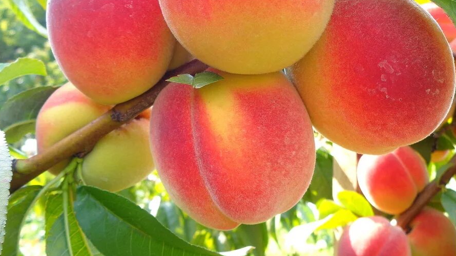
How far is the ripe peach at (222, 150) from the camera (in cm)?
16.6
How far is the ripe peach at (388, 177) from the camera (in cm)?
32.6
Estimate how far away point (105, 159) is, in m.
0.23
